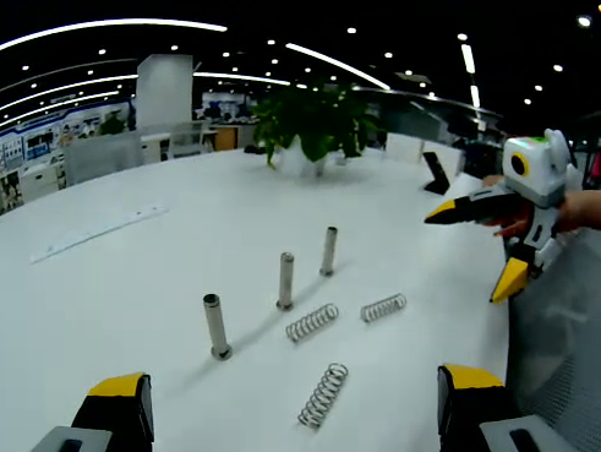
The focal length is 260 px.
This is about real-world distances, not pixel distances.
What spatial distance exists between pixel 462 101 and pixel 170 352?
6.491 meters

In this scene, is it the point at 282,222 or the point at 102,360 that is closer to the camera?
the point at 102,360

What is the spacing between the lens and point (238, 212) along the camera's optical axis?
47.2cm

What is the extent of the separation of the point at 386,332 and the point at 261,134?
70.8 centimetres

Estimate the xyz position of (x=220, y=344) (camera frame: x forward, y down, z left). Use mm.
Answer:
(177, 90, 61)

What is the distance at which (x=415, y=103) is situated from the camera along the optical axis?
203.77 inches

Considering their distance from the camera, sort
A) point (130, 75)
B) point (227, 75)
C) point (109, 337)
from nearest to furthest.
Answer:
point (109, 337) < point (130, 75) < point (227, 75)

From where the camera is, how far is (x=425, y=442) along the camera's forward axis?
0.117 meters

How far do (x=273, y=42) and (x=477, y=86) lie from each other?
14.687ft

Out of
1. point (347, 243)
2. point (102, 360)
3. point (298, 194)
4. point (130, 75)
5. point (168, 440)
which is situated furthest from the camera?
point (130, 75)

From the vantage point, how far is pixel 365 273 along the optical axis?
0.314 m

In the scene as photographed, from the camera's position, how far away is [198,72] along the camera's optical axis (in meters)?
5.155

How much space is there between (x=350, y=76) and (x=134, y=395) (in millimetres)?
6745

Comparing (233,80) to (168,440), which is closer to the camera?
(168,440)

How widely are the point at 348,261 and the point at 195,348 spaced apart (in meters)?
0.222

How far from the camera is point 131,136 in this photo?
111.2 cm

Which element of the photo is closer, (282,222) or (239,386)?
(239,386)

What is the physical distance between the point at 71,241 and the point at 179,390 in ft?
1.234

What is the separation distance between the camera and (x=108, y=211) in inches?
17.96

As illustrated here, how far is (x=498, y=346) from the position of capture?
0.197 meters

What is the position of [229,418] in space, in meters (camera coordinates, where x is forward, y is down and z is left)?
(0.135, 0.127, 0.047)

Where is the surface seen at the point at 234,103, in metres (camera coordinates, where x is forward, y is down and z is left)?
(5.721, -3.021, 1.563)

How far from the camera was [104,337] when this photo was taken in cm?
17.6
